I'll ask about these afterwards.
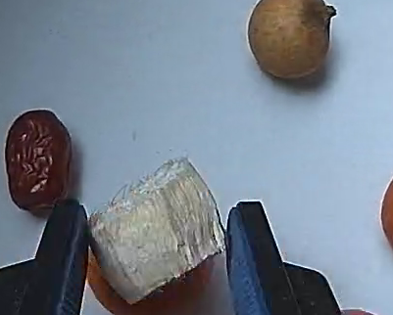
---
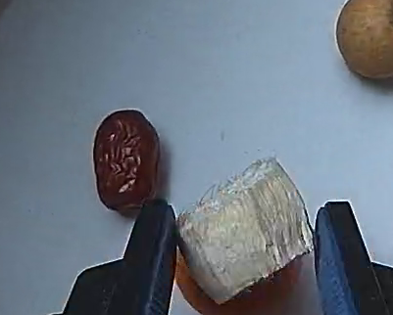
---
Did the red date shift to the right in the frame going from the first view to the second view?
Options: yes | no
yes
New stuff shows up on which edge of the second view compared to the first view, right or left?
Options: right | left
left
